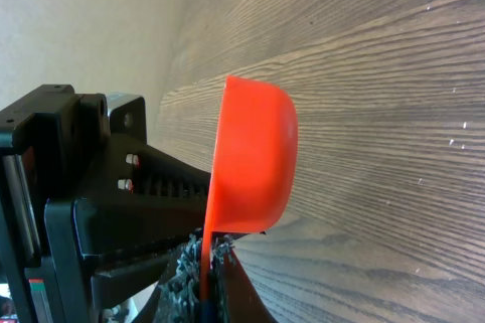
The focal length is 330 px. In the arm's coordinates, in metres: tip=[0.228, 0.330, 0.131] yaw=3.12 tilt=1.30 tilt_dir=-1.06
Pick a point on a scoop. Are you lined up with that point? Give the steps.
Scoop: pixel (236, 207)
Going straight down, the gripper lands at: (476, 293)
Error right in the picture ~ 0.008 m, after correcting for the viewing angle (in raw pixels, the point is left of the landing spot)
Error up in the picture ~ 0.014 m
Picture right, in the arm's axes = (cos(yaw), sin(yaw)) = (cos(3.12), sin(3.12)) = (-1.000, 0.022)
Picture up, in the arm's axes = (-sin(yaw), cos(yaw)) = (-0.022, -1.000)
Move = error right * picture right + error up * picture up = 0.008 * (-1.000, 0.022) + 0.014 * (-0.022, -1.000) = (-0.008, -0.014) m
Target = tip + move = (0.228, 0.330) + (-0.008, -0.014) = (0.220, 0.316) m
Length of the move = sqrt((-0.008)**2 + (-0.014)**2) = 0.016 m
Lined up (within 0.02 m)? 0.016 < 0.02, so yes
